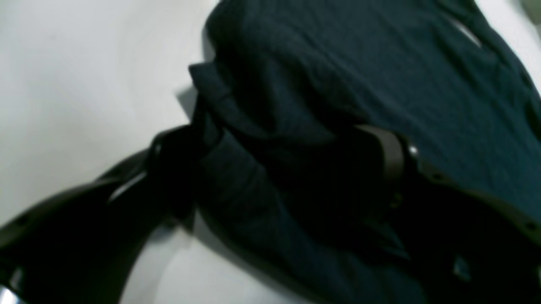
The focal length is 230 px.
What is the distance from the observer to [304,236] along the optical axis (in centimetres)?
10.6

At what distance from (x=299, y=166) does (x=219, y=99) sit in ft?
0.159

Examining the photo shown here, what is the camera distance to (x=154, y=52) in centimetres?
12.1

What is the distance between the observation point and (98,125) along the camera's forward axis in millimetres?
104

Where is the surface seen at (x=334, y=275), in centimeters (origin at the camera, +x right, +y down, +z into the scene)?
(2.7, 5.6, 10.6)

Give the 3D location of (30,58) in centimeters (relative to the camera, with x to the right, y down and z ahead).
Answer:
(-10.9, -4.3, 9.9)

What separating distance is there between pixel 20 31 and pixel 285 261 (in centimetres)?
15.6

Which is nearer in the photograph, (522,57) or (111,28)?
(111,28)

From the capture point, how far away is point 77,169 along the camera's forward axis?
9.7 cm

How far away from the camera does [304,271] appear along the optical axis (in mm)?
100

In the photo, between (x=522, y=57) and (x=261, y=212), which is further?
(x=522, y=57)

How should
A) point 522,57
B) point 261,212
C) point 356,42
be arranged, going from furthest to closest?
point 522,57 → point 356,42 → point 261,212

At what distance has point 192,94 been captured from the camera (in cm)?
11.4

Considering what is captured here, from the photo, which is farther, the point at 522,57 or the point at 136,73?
the point at 522,57

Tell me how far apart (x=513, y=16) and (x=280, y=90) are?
1.579 feet

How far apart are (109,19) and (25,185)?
87mm

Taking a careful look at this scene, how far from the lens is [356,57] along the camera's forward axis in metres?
0.154

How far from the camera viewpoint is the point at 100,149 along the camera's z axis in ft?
0.334

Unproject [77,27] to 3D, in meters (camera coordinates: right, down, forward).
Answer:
(-0.096, -0.062, 0.110)

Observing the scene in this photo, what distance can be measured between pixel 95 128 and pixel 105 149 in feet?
0.036

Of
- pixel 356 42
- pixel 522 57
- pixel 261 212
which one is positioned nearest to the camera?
pixel 261 212

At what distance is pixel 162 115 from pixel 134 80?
0.074 ft

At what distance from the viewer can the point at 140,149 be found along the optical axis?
0.108 meters
